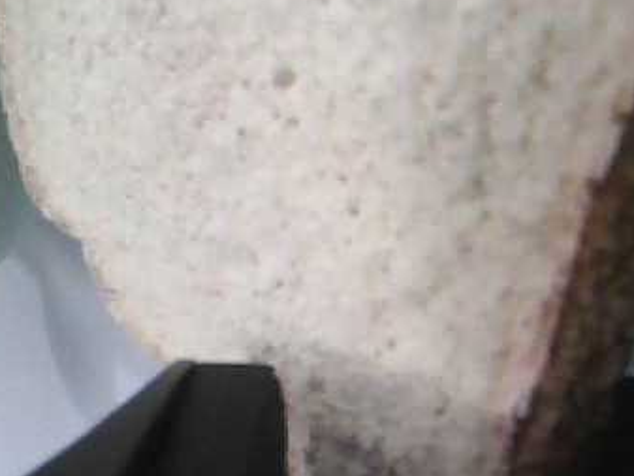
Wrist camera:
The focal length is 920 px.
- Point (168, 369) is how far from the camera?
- 0.115 m.
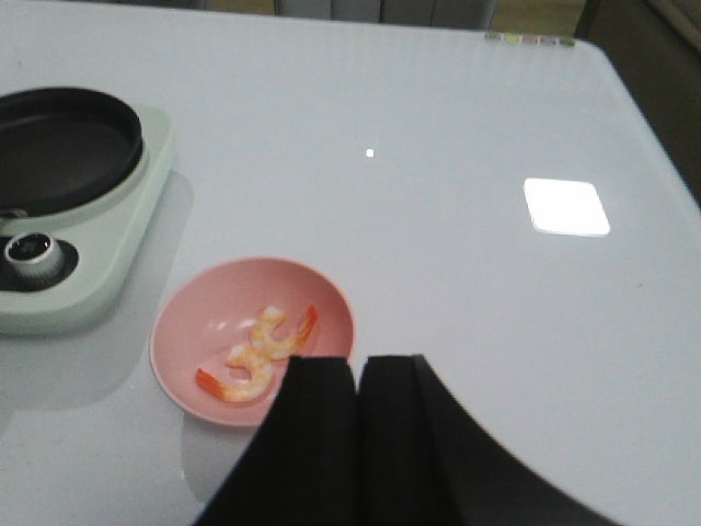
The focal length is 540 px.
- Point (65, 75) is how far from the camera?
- 0.659 m.
